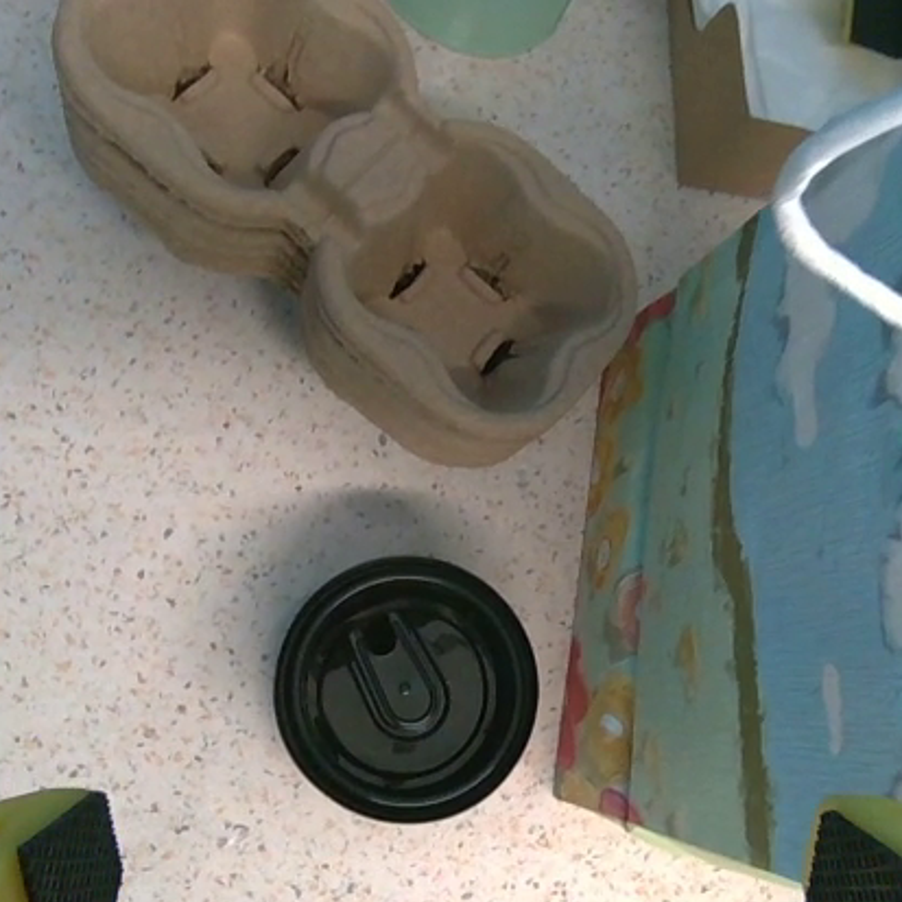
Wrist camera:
1. From the camera's view, does putting your hand on the right side of the brown cardboard carrier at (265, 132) and pushing move the brown cardboard carrier toward the black lid?
no
2. If something is placed just right of the black lid in the picture, is it on the side of the black lid that faces the brown cardboard carrier?
no
